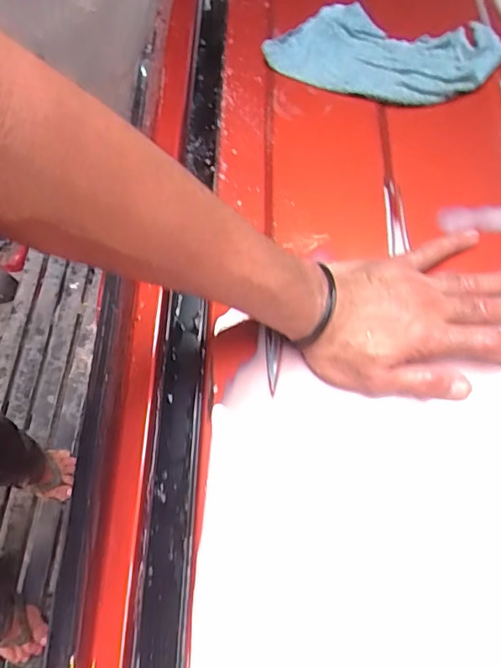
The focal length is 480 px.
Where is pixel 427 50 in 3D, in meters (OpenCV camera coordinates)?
(0.172, -0.275, 0.453)

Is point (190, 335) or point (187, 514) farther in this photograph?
point (190, 335)

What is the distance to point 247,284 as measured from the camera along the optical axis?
0.953 ft

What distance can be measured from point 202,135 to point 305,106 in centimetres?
10.5

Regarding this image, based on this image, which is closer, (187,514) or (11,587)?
(187,514)

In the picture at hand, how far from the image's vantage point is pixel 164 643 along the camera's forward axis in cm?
33.4

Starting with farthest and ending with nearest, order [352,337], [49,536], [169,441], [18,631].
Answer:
1. [49,536]
2. [18,631]
3. [169,441]
4. [352,337]

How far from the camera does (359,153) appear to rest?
1.578 ft

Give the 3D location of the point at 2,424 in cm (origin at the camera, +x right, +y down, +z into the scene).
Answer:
(-38.6, 14.0, 77.3)

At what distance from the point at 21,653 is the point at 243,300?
44.41 inches

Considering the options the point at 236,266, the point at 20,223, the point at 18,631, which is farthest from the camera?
the point at 18,631

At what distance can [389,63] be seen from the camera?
451mm

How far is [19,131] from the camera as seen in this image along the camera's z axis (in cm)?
18.9

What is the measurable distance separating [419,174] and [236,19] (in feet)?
0.883

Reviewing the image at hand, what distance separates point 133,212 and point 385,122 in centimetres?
33.3

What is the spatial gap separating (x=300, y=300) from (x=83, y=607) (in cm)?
31.3

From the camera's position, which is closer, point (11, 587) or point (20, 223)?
point (20, 223)

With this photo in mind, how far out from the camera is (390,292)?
34.5cm

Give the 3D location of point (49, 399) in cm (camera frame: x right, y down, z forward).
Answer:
(-53.1, 17.4, 130.6)

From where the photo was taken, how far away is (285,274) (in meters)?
0.305

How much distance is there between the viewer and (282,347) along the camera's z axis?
0.376m

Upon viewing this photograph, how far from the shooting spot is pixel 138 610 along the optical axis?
34.9 centimetres
